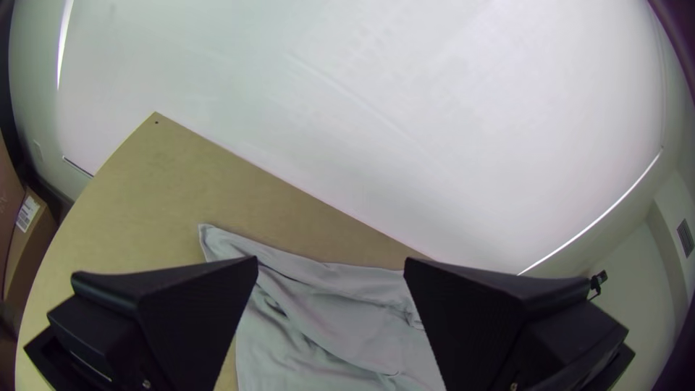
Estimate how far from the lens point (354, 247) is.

52.9 centimetres.

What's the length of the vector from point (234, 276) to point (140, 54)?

49.6 centimetres.

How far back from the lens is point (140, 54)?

30.6 centimetres.

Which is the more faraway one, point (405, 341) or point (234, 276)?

Point (405, 341).

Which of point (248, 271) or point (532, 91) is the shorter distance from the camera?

Point (248, 271).

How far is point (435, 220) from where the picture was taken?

62.8 centimetres.

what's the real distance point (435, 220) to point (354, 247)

25.3 centimetres.

